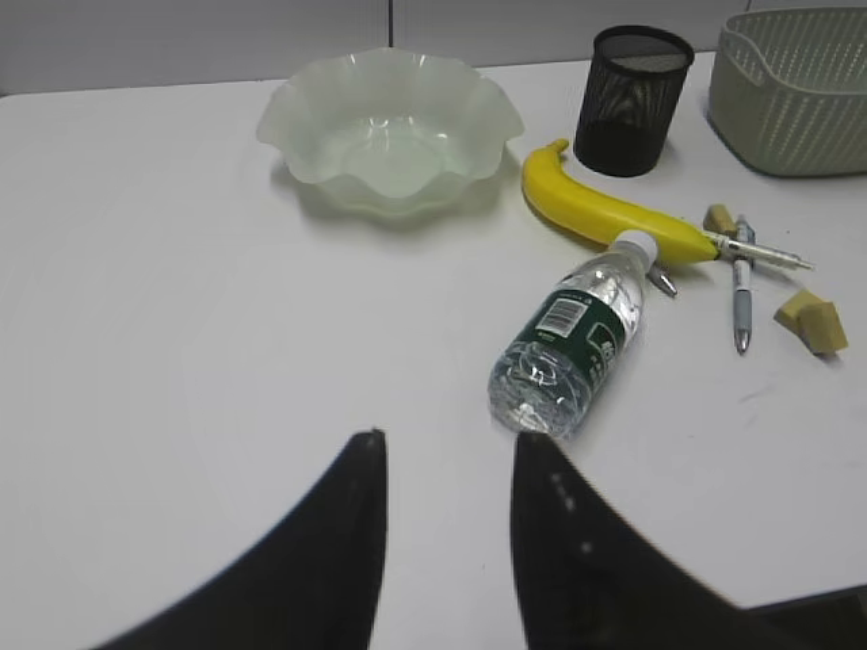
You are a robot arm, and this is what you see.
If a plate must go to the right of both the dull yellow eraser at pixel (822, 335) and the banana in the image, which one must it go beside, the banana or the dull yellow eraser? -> The dull yellow eraser
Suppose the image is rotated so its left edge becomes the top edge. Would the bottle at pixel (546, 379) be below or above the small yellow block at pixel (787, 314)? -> Above
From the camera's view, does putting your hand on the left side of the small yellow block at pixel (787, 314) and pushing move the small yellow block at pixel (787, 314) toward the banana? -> No
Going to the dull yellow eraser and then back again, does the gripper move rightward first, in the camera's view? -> Yes
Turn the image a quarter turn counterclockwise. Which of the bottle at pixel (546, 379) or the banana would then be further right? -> The bottle
